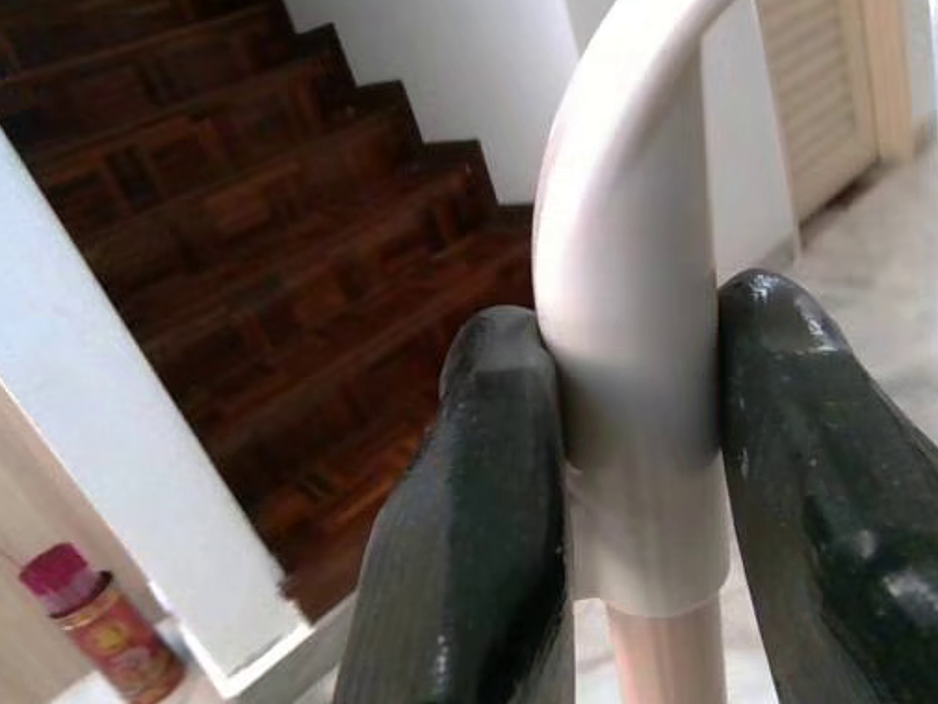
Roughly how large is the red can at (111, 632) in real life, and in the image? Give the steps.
True size ≈ 30.0 cm
Endpoints: (44, 552), (165, 696)
Apparent size = √((165 − 44)² + (696 − 552)²) = 188 px
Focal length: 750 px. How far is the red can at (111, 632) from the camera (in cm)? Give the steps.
Depth = focal length × true size / apparent size = 750 × 30.0 / 188 = 119.7 cm
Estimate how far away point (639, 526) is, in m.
0.095
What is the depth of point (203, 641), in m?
1.017
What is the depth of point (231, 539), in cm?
101.1
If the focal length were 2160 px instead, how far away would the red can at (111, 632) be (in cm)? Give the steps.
Depth = focal length × true size / apparent size = 2160 × 30.0 / 188 = 344.7 cm
